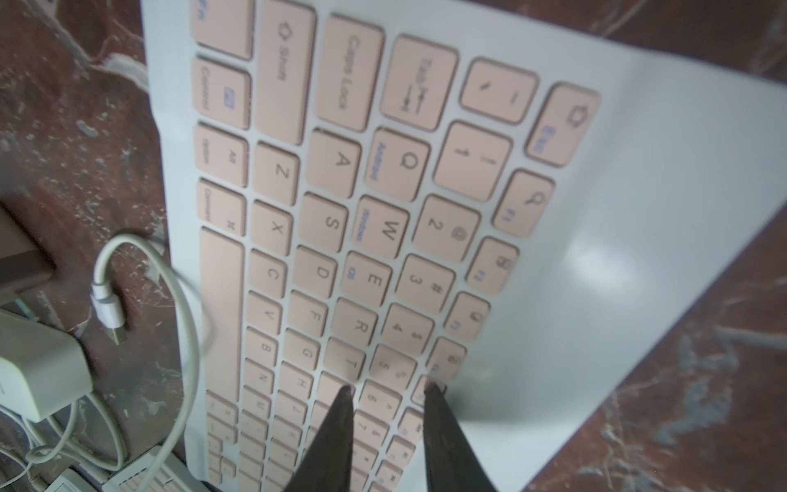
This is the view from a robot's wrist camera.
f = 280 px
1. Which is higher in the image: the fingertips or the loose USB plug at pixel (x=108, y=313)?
the loose USB plug at pixel (x=108, y=313)
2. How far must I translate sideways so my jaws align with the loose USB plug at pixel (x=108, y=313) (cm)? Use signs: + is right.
-13.5
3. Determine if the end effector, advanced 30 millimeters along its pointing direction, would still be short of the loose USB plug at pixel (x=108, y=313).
yes
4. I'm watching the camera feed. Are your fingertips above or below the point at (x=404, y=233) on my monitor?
below
